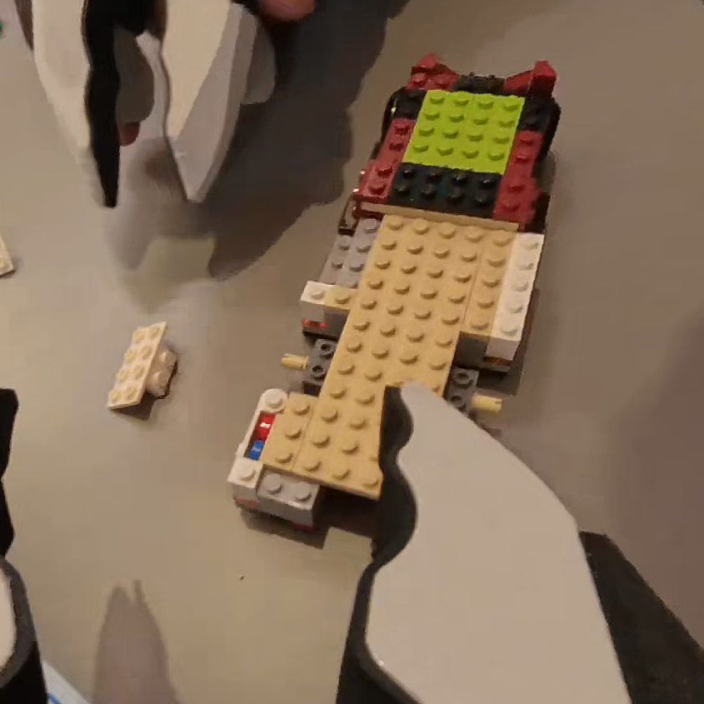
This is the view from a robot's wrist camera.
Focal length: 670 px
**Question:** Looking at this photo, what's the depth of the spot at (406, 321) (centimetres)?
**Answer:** 21.1cm

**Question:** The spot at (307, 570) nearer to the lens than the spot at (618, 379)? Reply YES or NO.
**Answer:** YES

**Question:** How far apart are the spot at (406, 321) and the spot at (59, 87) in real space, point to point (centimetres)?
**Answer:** 13.8cm

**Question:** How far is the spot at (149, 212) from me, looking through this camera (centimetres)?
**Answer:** 26.5cm

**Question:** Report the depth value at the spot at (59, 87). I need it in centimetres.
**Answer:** 22.0cm

